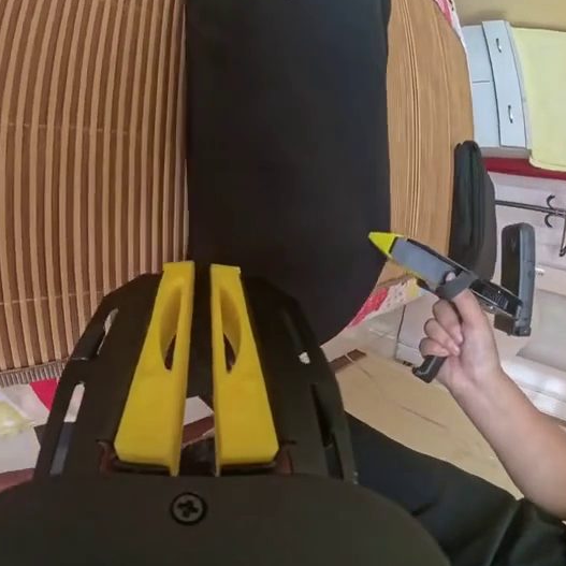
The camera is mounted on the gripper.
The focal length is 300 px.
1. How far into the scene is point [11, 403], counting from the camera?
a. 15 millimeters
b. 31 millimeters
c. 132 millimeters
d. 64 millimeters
c. 132 millimeters
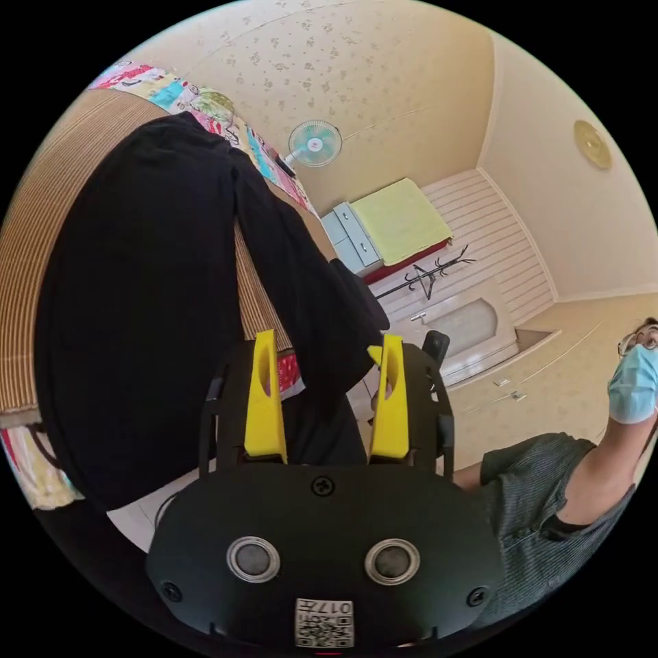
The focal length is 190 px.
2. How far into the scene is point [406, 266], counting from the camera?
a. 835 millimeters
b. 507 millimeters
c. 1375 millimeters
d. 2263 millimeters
d. 2263 millimeters
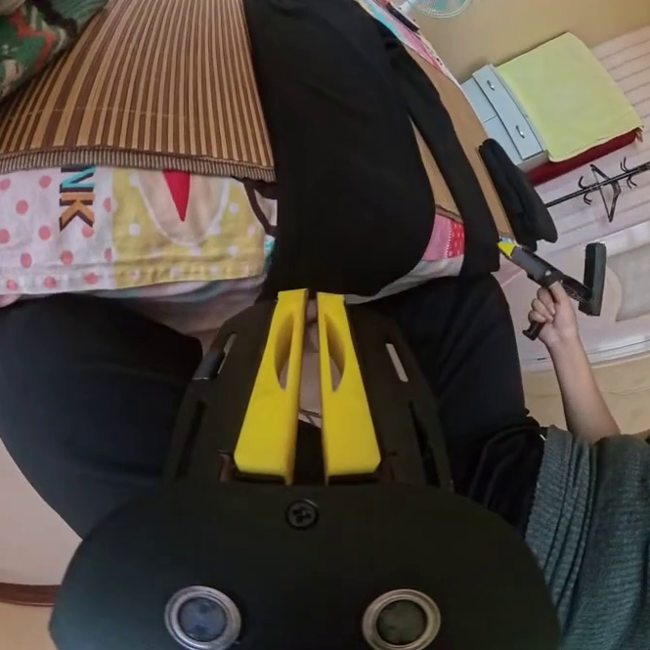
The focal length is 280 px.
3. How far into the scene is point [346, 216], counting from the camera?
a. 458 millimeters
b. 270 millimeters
b. 270 millimeters
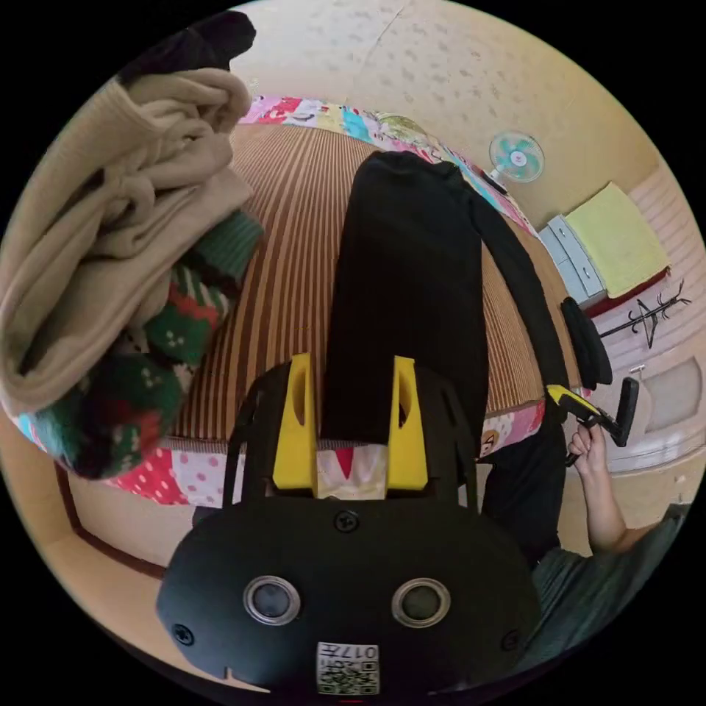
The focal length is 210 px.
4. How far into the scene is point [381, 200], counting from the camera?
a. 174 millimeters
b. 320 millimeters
b. 320 millimeters
